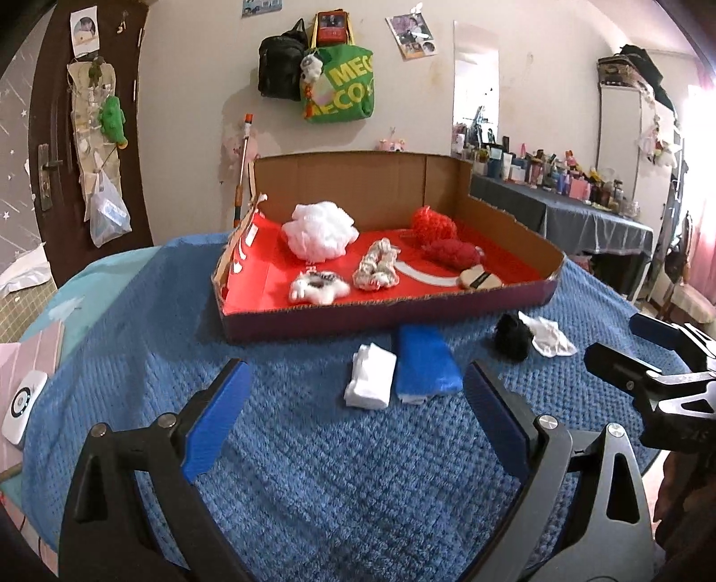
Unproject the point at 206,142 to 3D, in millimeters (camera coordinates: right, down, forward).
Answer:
(-758, -734, 1123)

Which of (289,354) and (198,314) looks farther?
(198,314)

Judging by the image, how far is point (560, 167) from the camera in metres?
1.214

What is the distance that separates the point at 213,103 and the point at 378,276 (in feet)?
4.509

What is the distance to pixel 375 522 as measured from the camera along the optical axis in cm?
10.5

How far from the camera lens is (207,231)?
1.370m

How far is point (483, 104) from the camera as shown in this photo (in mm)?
1169

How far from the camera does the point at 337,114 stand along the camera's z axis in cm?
105.2

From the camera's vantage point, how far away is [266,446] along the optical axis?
0.480ft

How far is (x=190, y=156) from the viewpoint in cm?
114.5

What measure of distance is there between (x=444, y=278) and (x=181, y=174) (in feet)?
4.825

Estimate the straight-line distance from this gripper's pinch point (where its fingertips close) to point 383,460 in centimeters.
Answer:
7.3

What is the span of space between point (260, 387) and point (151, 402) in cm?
9.3

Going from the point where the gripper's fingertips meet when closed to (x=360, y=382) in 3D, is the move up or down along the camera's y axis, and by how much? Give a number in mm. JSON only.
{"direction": "down", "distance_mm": 30}

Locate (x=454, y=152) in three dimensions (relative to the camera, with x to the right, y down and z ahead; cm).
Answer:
(54.1, -72.4, 131.1)

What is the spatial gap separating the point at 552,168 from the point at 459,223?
1348mm

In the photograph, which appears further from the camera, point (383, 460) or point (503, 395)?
point (383, 460)

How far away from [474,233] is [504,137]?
4.337 ft

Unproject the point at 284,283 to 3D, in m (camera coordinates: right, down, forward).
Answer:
(-0.080, -0.003, 0.308)

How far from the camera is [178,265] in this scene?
354mm

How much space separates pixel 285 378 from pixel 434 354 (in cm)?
11.8

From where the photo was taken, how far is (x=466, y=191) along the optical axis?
43.5cm

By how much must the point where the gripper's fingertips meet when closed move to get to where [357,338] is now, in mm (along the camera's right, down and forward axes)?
(2, 11, 107)

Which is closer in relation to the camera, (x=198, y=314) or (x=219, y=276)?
(x=219, y=276)

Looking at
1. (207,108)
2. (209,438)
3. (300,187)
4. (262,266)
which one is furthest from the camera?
(207,108)

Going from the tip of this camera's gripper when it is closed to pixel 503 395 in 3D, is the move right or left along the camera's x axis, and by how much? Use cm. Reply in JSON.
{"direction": "right", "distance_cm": 5.0}

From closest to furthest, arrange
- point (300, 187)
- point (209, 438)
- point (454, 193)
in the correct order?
point (209, 438), point (300, 187), point (454, 193)
